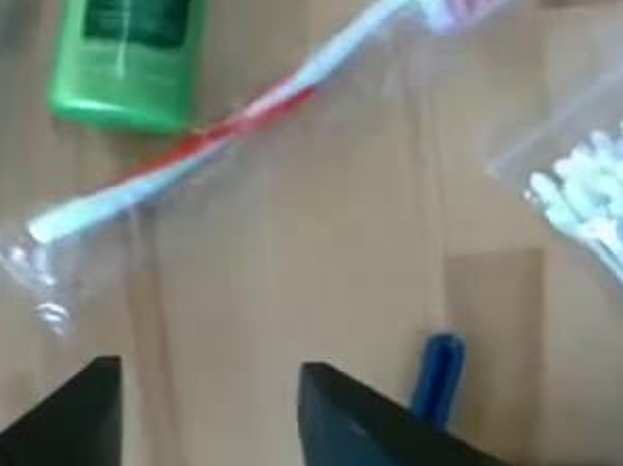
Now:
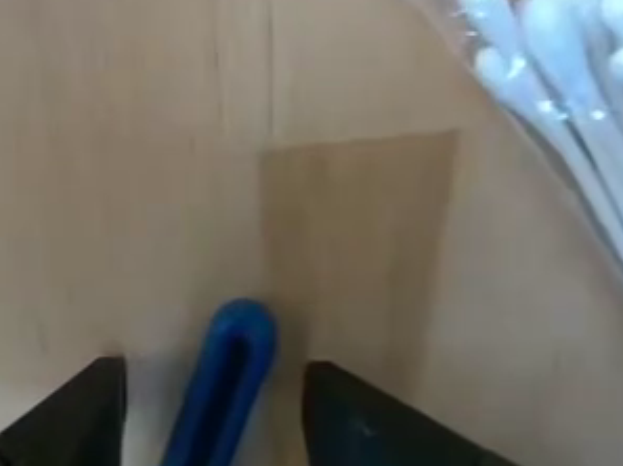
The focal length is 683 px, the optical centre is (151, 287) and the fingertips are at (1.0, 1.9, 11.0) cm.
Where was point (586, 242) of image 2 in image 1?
out of view
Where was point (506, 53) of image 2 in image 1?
[560, 208]
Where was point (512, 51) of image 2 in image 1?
[562, 207]
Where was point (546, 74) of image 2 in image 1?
[581, 217]
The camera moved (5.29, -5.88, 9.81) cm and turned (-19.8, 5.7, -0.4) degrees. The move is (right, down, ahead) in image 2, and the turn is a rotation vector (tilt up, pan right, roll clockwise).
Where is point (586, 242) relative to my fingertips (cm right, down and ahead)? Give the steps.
Match in image 1: out of view, so can't triangulate
Depth ≈ 11.2 cm
Right of the camera = (x − centre x) × depth ÷ focal length = (586 − 151) × 11.2 ÷ 683 = 7.1 cm
Down from the camera = (y − centre y) × depth ÷ focal length = (242 − 287) × 11.2 ÷ 683 = -0.7 cm
From the fingertips = (right, down, depth) − fingertips = (7.1, -0.7, 11.2) − (1.0, 1.9, 11.0) = (6.1, -2.6, 0.2) cm
Is that point where the fingertips would close? no
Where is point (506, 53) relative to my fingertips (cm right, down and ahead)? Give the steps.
Match in image 1: (560, 208)
Lens distortion: small
Without the rotation = (560, 208) rotated by (19.8, -5.7, 0.4) degrees = (510, -37)
Shift in y = -37 − 53 = -90 px
Pixels from centre = -37 − 287 = -324 px
Depth = (focal length × move down − pixels from centre × move ahead) ÷ shift = (683 × (-5.88) − (-324) × 9.81) ÷ (-90) = (-4016.04 − (-3178.44)) ÷ (-90) = -837.6 ÷ (-90) = 9.3 cm
Right of the camera = (x − centre x) × depth ÷ focal length = (506 − 151) × 9.3 ÷ 683 = 4.8 cm
Down from the camera = (y − centre y) × depth ÷ focal length = (53 − 287) × 9.3 ÷ 683 = -3.2 cm
From the fingertips = (right, down, depth) − fingertips = (4.8, -3.2, 9.3) − (1.0, 1.9, 11.0) = (3.8, -5.1, -1.7) cm
Is that point where the fingertips would close? no
